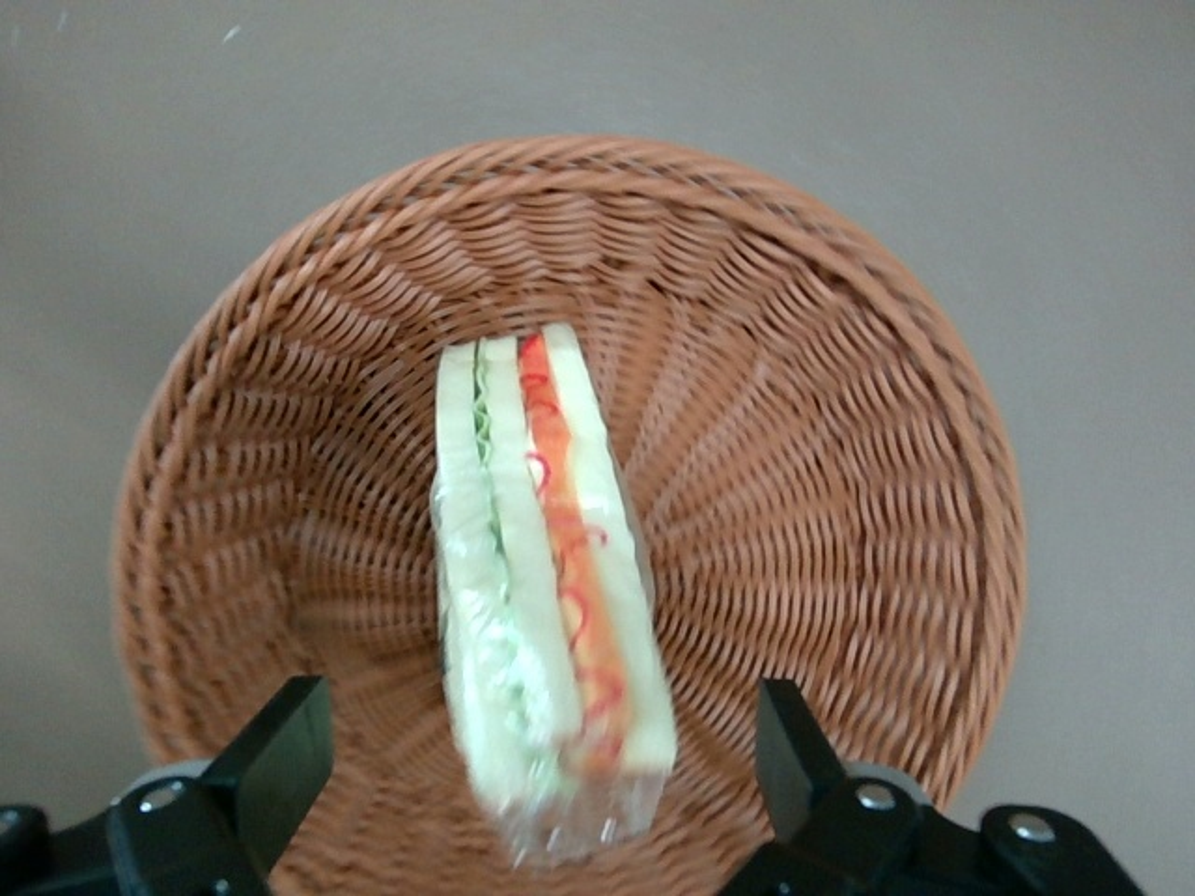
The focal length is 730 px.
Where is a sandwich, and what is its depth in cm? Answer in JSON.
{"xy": [546, 598], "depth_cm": 18.2}
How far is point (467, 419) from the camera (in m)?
0.219
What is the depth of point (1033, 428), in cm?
28.8
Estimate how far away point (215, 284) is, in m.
0.264
